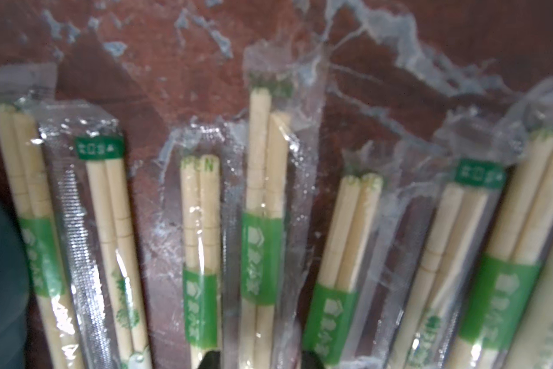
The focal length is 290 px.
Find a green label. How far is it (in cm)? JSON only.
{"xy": [502, 287], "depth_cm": 8.2}
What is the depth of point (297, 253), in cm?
9.0
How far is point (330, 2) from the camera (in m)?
0.07
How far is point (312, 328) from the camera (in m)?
0.09
